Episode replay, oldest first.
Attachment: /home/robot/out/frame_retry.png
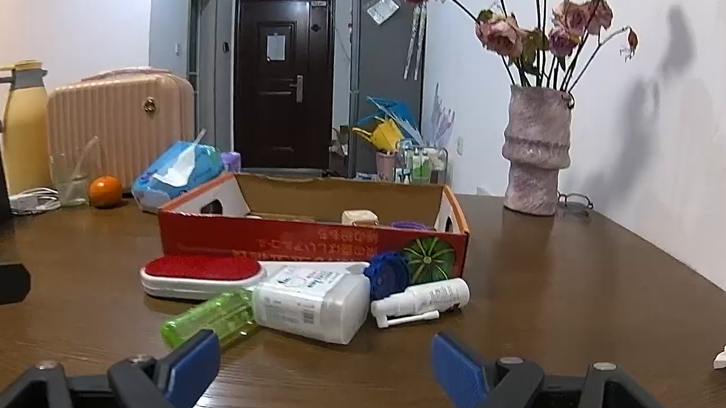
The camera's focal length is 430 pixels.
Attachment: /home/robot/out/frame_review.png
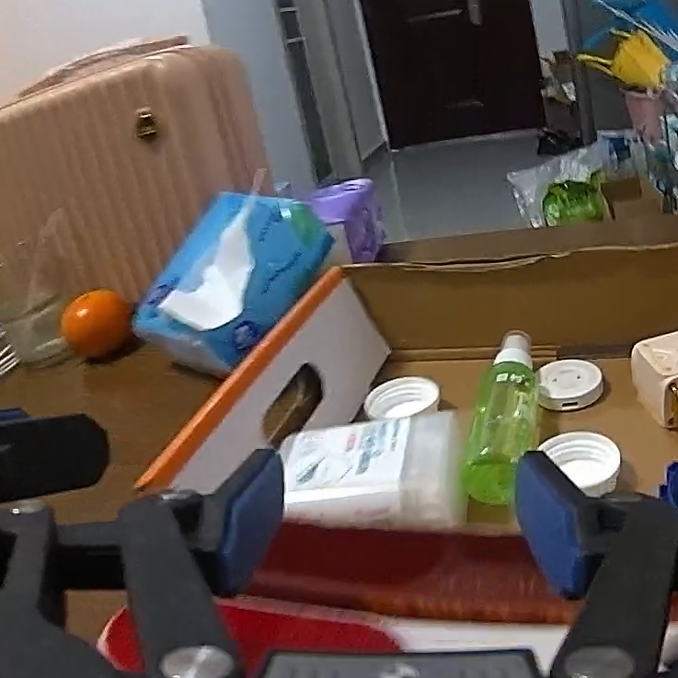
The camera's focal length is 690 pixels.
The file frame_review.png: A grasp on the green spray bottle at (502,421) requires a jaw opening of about 3.1 cm.
